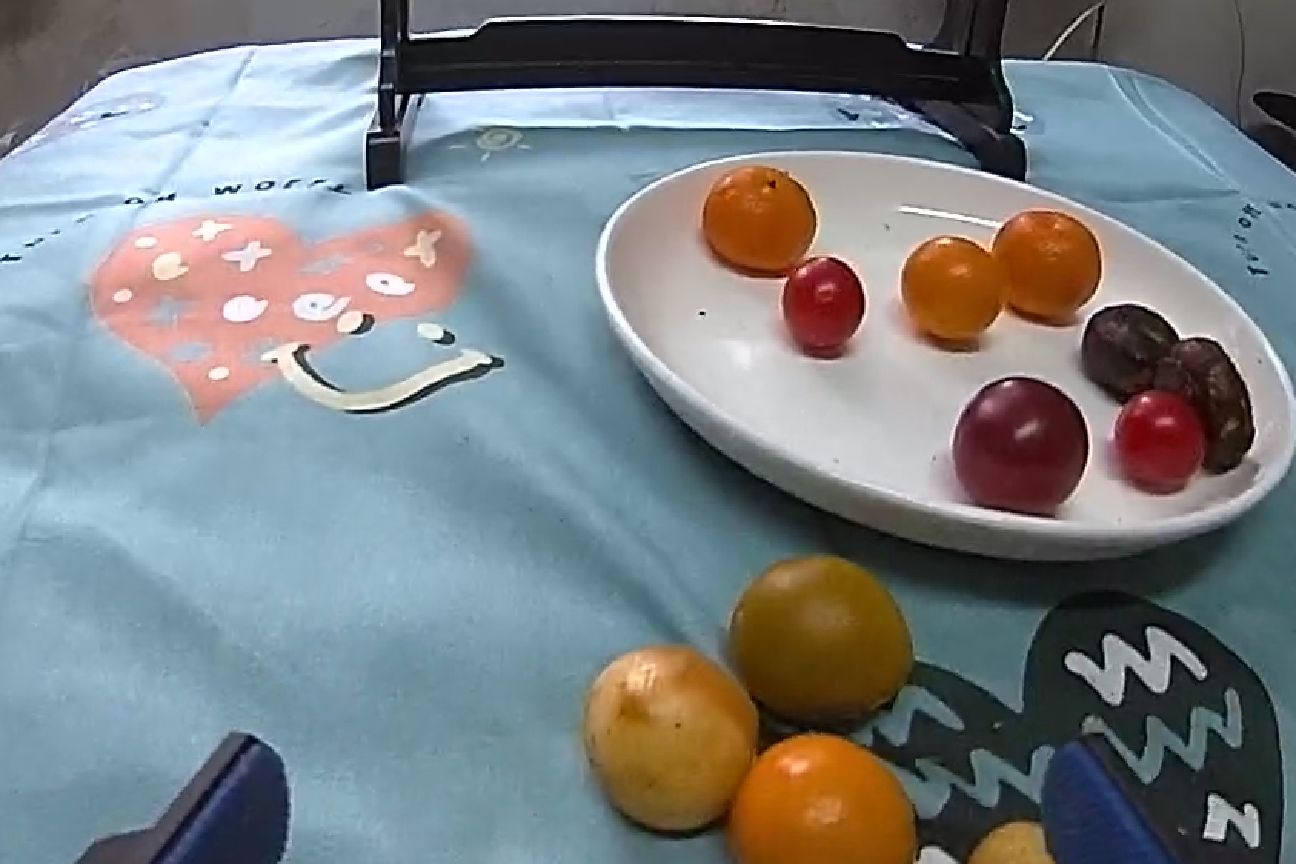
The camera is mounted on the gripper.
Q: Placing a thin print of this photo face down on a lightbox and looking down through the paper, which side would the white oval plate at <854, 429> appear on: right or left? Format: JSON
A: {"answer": "left"}
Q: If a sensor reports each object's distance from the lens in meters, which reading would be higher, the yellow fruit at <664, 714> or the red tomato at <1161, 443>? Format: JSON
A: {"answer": "the red tomato"}
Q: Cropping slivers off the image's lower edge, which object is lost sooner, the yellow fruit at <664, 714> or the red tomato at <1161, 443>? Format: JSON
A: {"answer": "the yellow fruit"}
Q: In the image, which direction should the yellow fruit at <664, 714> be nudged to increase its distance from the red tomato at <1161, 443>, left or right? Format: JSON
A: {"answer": "left"}
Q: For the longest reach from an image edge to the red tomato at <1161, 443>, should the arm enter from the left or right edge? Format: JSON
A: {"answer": "left"}
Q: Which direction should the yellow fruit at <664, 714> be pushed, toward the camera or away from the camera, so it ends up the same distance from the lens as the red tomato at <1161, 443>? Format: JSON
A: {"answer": "away from the camera"}
